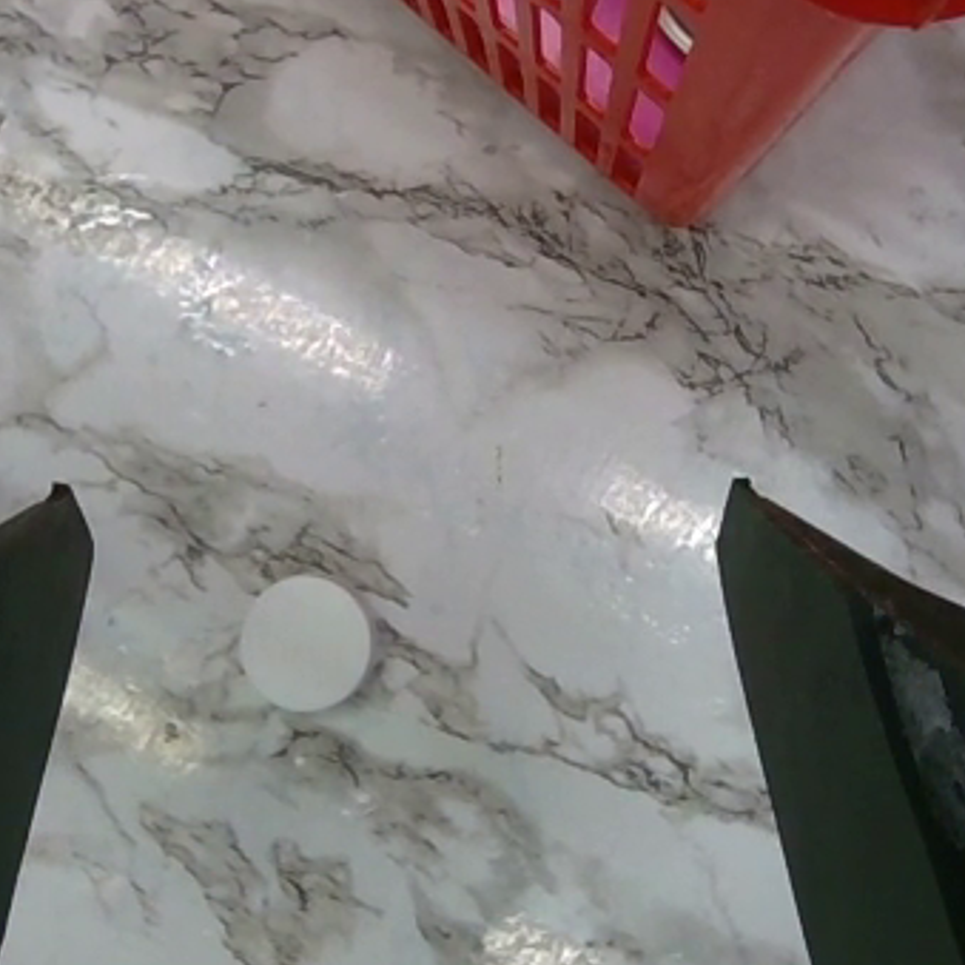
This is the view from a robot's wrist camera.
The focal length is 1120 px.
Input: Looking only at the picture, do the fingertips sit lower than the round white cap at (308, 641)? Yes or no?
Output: no
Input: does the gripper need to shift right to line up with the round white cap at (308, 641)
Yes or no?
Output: no
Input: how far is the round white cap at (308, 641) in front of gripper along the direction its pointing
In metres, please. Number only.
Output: 0.068
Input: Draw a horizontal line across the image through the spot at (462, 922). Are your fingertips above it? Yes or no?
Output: yes
